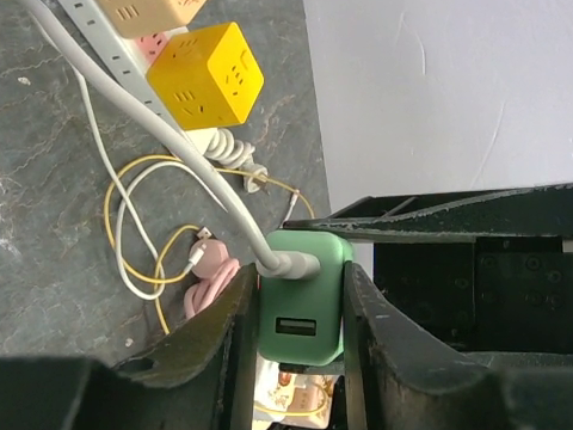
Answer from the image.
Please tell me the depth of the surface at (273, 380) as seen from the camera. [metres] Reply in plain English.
Roughly 0.397 metres from the viewpoint.

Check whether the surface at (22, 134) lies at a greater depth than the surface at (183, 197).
nope

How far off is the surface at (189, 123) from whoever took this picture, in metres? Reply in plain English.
It's about 0.384 metres away.

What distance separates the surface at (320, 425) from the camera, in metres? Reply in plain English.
It's about 0.497 metres away.

